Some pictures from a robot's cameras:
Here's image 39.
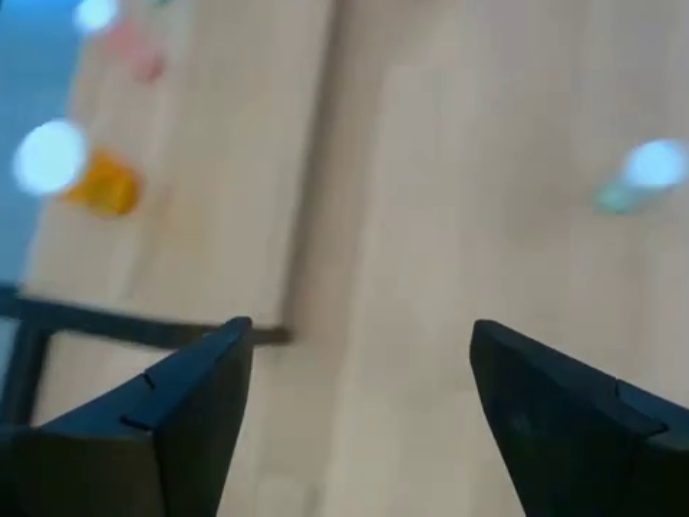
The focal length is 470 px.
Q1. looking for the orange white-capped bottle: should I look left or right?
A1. left

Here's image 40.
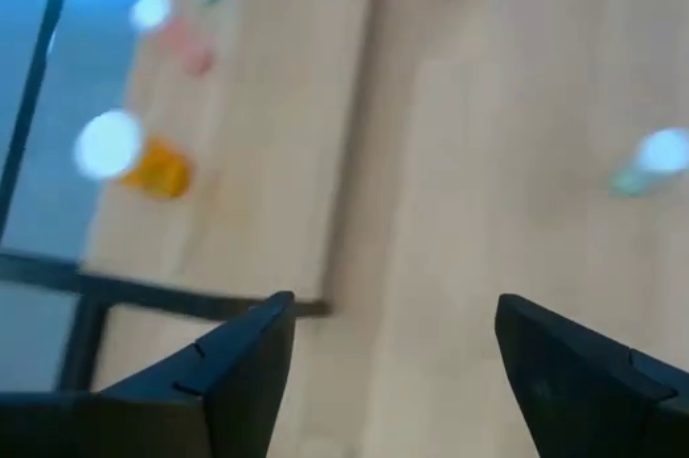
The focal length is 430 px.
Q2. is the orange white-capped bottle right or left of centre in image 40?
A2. left

